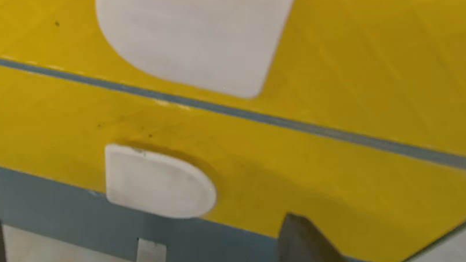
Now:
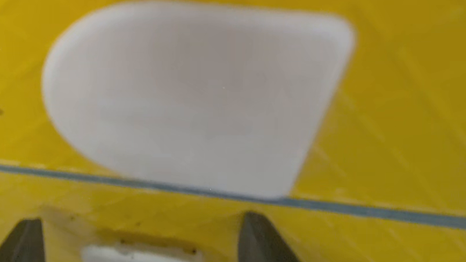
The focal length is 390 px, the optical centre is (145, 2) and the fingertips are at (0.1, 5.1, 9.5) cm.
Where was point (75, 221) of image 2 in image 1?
[101, 129]
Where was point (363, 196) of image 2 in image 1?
[322, 118]
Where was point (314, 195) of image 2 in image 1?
[284, 114]
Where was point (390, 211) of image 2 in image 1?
[343, 133]
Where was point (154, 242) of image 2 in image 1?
[162, 151]
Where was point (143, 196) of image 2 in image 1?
[156, 108]
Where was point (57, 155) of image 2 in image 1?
[94, 64]
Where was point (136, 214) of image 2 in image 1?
[149, 126]
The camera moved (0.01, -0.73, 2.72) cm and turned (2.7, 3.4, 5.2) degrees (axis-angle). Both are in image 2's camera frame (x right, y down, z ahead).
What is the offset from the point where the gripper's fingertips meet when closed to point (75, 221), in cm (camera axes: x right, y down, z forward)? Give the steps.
In image 1: (101, 129)
Lens distortion: small
Corrected for the turn = (101, 129) rotated by (-2.7, -3.4, -5.2) degrees = (89, 155)
Shift in y = 155 − 221 = -66 px
Pixels from centre = 155 − 2 = 153 px
Depth = (focal length × move down − pixels from centre × move ahead) ÷ shift = (390 × (-0.73) − 153 × 2.72) ÷ (-66) = (-284.7 − 416.16) ÷ (-66) = -700.86 ÷ (-66) = 10.6 cm
Right of the camera ≈ -1.9 cm
Down from the camera ≈ 5.5 cm
From the fingertips = (right, down, depth) − fingertips = (-1.9, 5.5, 10.6) − (0.1, 5.1, 9.5) = (-2.0, 0.4, 1.1) cm
Is that point where the fingertips would close? maybe
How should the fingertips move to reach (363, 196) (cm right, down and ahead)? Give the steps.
In image 1: (322, 118)
Lens distortion: small
Corrected for the turn = (322, 118) rotated by (-2.7, -3.4, -5.2) degrees = (307, 120)
Shift in y = 120 − 196 = -76 px
Pixels from centre = 120 − 2 = 118 px
Depth = (focal length × move down − pixels from centre × move ahead) ÷ shift = (390 × (-0.73) − 118 × 2.72) ÷ (-76) = (-284.7 − 320.96) ÷ (-76) = -605.66 ÷ (-76) = 8.0 cm
Right of the camera ≈ 4.5 cm
Down from the camera ≈ 3.7 cm
From the fingertips = (right, down, depth) − fingertips = (4.5, 3.7, 8.0) − (0.1, 5.1, 9.5) = (4.4, -1.4, -1.5) cm
Is that point where the fingertips would close? no
